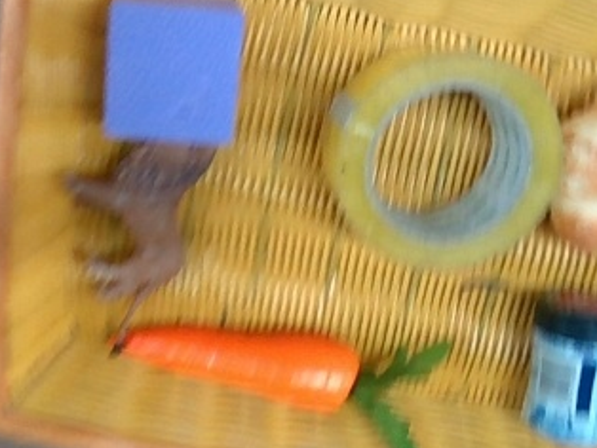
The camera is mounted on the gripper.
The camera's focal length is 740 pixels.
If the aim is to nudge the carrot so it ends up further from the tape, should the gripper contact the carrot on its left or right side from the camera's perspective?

right

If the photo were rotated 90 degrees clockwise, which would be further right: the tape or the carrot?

the tape

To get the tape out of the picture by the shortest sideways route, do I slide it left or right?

right

